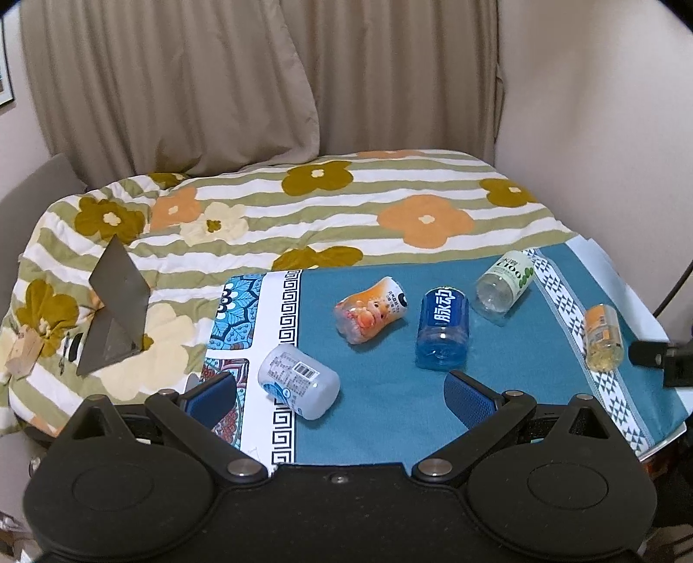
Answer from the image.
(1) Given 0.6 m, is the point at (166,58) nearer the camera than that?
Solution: No
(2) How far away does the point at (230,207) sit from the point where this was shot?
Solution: 1.075 m
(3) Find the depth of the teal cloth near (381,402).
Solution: 0.357 m
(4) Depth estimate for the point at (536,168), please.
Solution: 1.068 m
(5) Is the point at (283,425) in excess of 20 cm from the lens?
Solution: Yes
